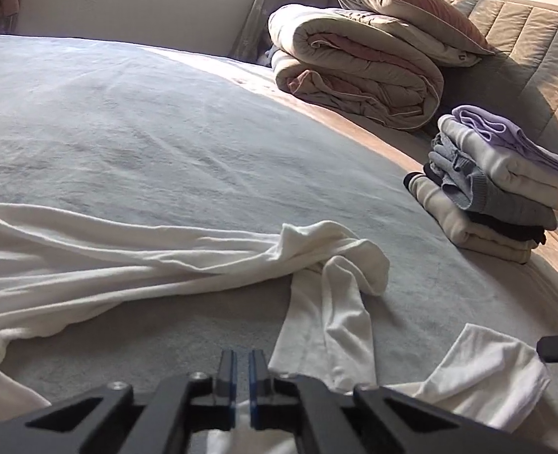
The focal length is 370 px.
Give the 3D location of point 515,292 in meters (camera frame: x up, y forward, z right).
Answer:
(-0.074, 0.406, 0.309)

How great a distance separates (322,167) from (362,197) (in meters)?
0.08

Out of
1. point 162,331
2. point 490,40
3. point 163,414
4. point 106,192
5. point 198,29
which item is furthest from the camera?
point 198,29

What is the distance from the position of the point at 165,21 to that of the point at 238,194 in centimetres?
228.7

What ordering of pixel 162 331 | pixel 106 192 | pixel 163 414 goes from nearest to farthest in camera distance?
pixel 163 414, pixel 162 331, pixel 106 192

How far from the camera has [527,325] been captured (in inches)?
13.62

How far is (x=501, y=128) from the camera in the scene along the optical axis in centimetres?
42.0

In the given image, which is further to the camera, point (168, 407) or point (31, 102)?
point (31, 102)

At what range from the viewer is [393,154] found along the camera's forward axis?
0.75m

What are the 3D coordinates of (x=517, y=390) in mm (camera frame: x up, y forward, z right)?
(-118, 225, 190)

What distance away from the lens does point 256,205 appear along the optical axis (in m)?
0.36

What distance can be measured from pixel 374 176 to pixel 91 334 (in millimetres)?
483

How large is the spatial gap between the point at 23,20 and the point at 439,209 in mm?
2653

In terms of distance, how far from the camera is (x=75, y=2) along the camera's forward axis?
1836mm

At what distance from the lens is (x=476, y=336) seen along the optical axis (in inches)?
10.76

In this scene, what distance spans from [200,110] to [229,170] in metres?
0.24

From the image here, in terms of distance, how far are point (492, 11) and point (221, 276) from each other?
4.625 ft

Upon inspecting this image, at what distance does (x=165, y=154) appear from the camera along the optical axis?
398mm

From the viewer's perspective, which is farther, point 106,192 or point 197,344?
point 106,192

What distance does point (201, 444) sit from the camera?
136 millimetres

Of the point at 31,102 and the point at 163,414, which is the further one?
the point at 31,102

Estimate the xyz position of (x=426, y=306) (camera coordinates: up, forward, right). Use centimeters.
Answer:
(-6.6, 30.4, 13.1)

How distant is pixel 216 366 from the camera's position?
0.609 ft
